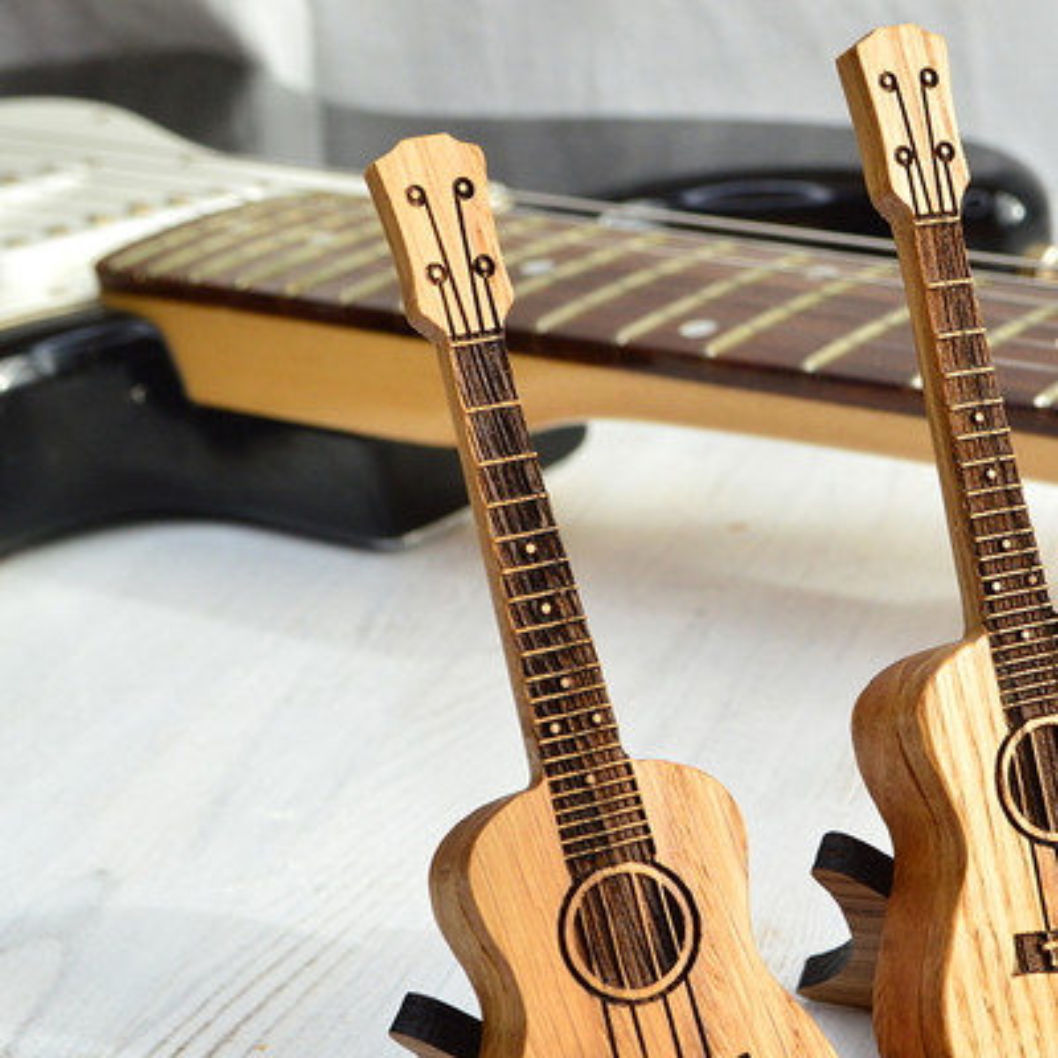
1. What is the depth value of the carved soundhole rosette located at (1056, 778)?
approximately 43.3 centimetres
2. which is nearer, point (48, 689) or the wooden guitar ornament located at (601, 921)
the wooden guitar ornament located at (601, 921)
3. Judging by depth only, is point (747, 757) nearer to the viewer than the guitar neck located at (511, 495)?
no
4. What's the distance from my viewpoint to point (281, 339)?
approximately 64.4 centimetres
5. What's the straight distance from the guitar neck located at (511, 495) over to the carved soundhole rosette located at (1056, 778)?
approximately 9.0 centimetres
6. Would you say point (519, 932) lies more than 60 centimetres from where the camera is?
no
